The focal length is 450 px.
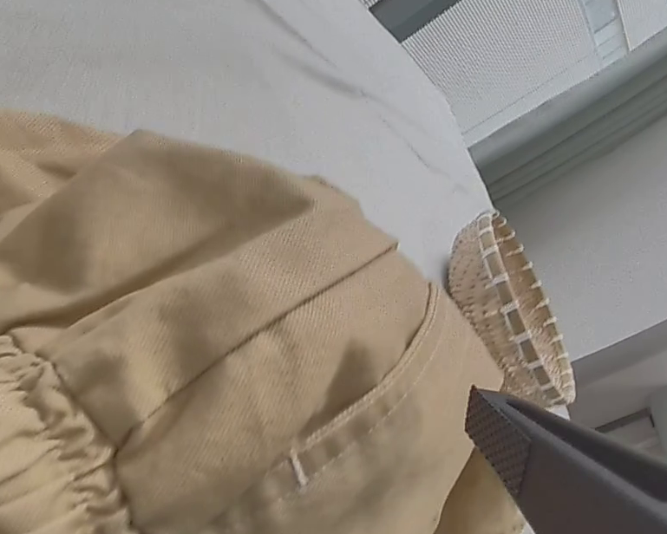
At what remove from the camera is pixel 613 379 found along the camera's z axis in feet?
6.987

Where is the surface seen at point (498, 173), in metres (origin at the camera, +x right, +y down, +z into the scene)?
(0.693, -0.366, 1.826)

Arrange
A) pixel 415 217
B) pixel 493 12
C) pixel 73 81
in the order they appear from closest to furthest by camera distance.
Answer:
pixel 73 81 → pixel 415 217 → pixel 493 12

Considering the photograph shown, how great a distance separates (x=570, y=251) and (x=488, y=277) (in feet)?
5.198

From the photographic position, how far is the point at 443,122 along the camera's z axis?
1.207 metres

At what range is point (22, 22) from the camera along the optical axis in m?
0.177

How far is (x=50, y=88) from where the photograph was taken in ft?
0.603

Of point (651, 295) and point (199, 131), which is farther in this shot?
point (651, 295)

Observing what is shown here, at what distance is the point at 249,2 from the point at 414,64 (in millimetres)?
1046

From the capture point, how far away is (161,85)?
258mm

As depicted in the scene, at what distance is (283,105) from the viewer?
392 millimetres

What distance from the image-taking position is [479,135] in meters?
1.781

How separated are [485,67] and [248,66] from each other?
4.543 ft

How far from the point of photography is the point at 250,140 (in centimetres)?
31.9

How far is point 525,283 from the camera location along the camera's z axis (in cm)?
71.0

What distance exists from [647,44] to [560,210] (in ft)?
2.497

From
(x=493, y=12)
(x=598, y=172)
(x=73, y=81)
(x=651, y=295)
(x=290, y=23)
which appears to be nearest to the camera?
(x=73, y=81)

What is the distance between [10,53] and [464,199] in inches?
34.16

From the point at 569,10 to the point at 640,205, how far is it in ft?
2.806

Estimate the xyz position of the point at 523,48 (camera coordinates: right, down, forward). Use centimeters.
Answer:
(70.2, -73.5, 144.0)

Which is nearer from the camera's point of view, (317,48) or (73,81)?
(73,81)

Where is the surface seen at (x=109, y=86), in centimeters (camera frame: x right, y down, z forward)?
(-12.6, -10.1, 21.9)

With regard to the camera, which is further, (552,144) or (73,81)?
(552,144)
